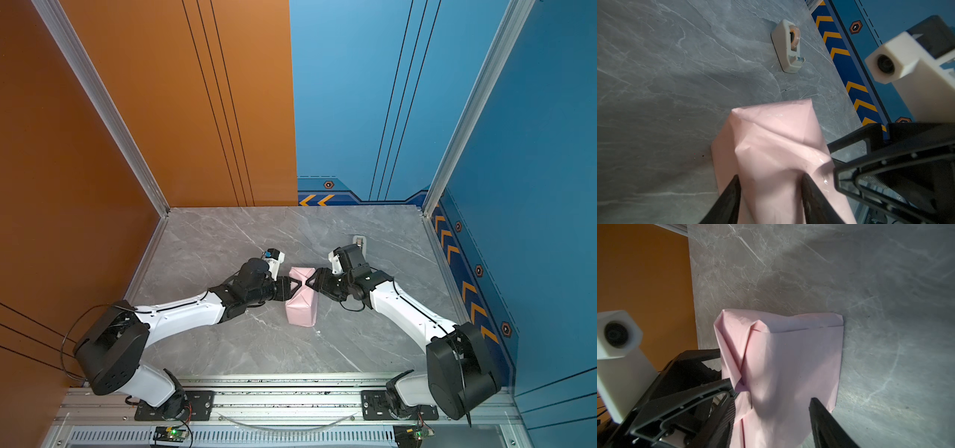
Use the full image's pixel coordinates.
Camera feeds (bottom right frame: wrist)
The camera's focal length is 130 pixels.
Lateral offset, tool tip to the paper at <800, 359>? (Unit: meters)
0.025 meters right
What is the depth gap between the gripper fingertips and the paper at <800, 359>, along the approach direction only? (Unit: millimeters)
22 millimeters
